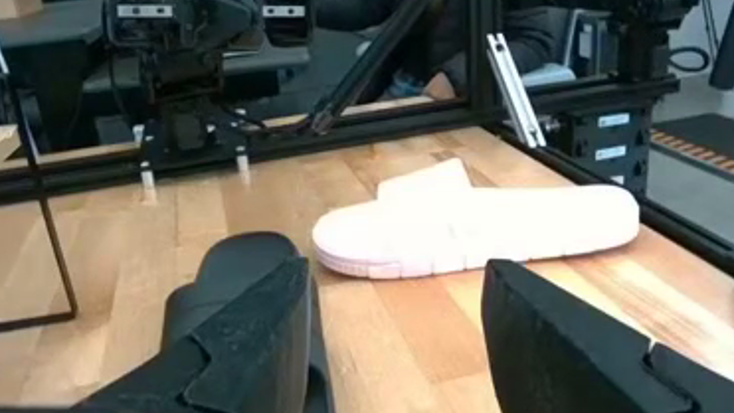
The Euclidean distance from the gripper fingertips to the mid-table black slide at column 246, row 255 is 36 cm.
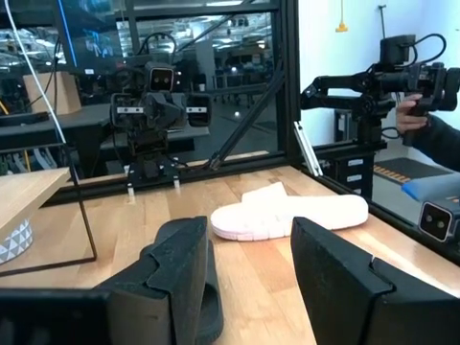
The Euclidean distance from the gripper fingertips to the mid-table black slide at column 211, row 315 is 22 cm.
